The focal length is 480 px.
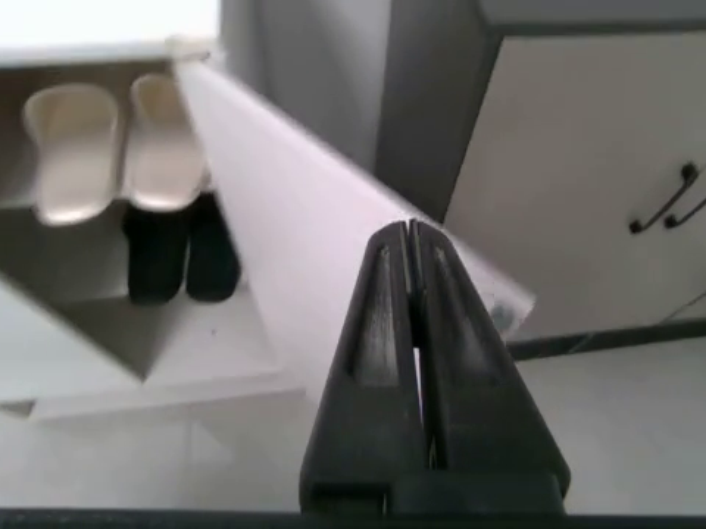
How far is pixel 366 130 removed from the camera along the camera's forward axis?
2.735 feet

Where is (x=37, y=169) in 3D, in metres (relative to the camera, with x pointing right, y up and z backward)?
(-0.338, 0.102, -0.528)

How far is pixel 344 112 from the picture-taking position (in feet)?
2.60

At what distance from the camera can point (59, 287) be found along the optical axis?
28.50 inches

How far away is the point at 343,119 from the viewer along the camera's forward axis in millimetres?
810

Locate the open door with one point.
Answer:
[303,234]

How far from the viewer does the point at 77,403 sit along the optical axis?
1.02 meters

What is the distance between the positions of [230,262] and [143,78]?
0.971 feet

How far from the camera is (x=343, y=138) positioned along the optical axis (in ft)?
2.79

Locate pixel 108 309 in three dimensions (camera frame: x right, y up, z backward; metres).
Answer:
(-0.466, -0.086, -0.935)

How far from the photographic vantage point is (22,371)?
0.77 m

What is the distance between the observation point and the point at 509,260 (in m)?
0.63
